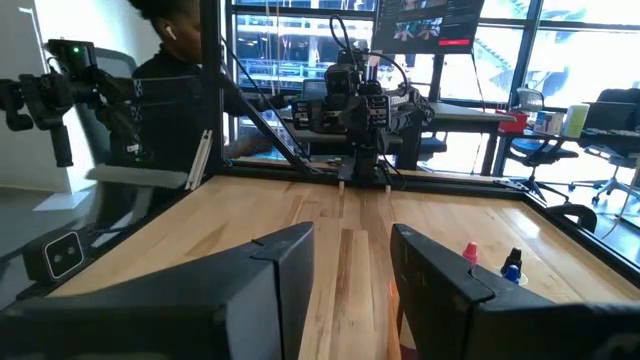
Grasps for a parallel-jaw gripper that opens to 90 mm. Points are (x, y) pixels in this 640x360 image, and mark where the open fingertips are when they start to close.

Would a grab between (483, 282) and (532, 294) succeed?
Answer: Yes

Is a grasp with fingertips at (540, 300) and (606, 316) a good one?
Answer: No

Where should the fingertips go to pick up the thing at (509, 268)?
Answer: [[484, 282], [529, 292]]

